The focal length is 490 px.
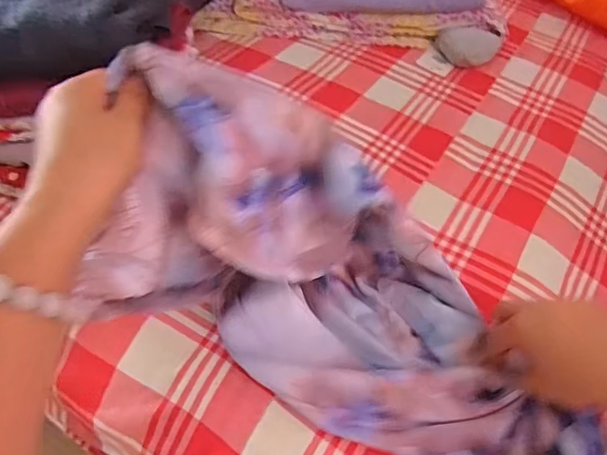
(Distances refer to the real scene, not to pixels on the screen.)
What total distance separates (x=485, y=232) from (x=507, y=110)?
0.738ft

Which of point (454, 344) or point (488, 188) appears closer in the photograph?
point (454, 344)

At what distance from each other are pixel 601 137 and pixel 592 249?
194 mm

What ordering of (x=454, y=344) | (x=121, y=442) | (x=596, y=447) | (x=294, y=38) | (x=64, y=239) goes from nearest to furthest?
(x=64, y=239) < (x=596, y=447) < (x=454, y=344) < (x=121, y=442) < (x=294, y=38)

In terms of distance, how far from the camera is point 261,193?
1.123 ft

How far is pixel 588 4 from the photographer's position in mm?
755

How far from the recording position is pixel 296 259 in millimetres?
384

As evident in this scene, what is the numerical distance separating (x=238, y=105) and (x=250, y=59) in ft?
1.37

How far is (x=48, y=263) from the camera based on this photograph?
10.94 inches

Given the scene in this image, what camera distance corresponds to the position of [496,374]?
375 millimetres

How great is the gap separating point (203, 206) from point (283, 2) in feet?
1.76

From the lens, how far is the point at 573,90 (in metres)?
0.68

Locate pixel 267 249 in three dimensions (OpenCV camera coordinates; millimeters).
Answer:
(-24, 17, 357)

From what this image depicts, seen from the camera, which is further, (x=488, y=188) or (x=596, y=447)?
(x=488, y=188)

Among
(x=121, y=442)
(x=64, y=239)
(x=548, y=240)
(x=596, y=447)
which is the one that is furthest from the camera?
(x=548, y=240)

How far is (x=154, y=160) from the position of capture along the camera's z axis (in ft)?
1.12

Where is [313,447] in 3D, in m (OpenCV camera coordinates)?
(0.009, 0.178, 0.382)

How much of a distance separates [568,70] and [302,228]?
57.5 centimetres

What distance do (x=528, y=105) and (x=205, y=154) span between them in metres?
0.52

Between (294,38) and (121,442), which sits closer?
(121,442)

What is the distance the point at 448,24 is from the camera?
74.5 cm

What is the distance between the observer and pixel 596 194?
1.898ft

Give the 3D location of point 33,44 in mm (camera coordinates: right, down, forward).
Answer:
(-239, -161, 491)
